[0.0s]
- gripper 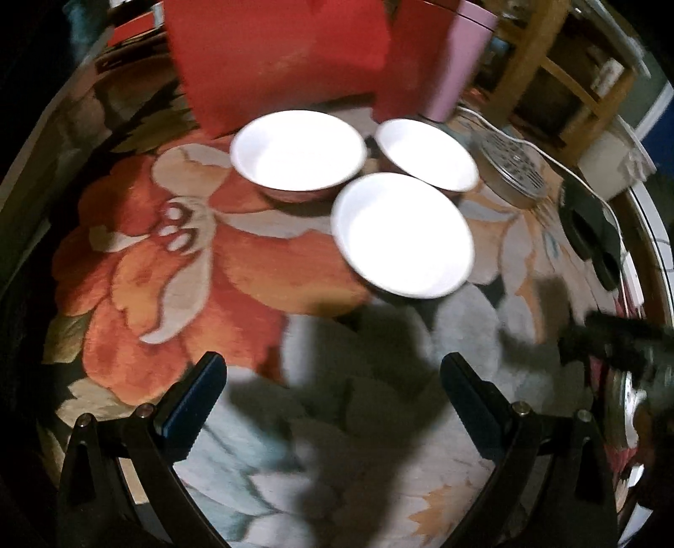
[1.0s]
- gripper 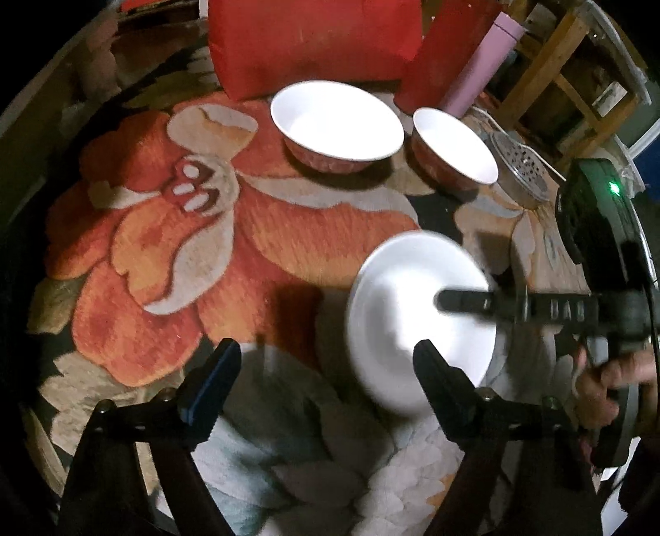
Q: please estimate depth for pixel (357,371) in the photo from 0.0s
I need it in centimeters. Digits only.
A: 18.6
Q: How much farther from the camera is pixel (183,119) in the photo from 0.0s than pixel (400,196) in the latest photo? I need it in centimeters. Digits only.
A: 4.2
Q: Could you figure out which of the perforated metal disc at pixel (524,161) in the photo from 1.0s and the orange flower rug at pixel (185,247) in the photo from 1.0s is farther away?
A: perforated metal disc
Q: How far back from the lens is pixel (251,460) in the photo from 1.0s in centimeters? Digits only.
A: 12.8
